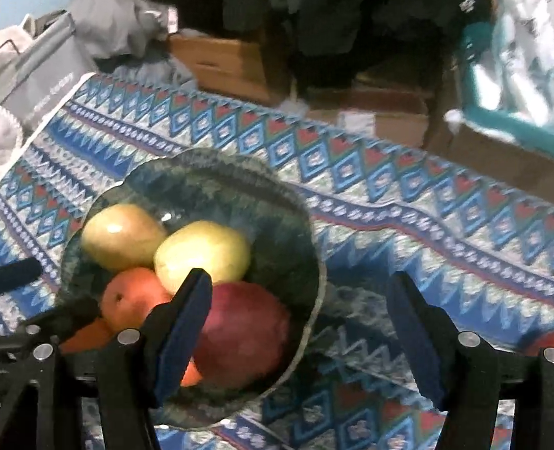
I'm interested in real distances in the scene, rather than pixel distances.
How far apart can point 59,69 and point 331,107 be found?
1.876 ft

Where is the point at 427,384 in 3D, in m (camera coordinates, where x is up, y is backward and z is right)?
(-0.044, -0.070, 0.039)

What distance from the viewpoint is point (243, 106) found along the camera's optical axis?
34.4cm

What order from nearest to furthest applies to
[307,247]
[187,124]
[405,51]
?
[307,247] < [187,124] < [405,51]

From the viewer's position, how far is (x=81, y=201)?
34.3 cm

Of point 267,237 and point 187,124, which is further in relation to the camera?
point 187,124

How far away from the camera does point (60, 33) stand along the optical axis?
1.235 feet

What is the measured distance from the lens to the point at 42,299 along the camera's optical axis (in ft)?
0.912

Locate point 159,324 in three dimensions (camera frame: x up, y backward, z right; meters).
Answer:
(-0.030, -0.086, -0.035)

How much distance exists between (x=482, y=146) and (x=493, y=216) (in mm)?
212

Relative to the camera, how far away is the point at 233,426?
0.672 ft

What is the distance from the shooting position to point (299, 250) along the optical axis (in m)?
0.238

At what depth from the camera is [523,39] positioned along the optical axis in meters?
0.293

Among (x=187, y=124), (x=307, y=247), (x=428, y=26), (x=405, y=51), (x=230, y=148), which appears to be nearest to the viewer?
(x=307, y=247)

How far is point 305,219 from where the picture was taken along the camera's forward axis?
23.2cm

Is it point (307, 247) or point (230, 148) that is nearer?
point (307, 247)

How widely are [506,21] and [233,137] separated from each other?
1.392ft

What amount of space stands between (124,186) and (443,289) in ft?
0.999

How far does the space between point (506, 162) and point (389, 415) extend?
410mm

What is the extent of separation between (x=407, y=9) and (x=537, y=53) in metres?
0.237

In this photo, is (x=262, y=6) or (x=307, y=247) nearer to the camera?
(x=307, y=247)

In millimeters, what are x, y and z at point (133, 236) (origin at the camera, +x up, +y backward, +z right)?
(-12, -245, -120)

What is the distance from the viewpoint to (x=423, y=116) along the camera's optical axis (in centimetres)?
57.8
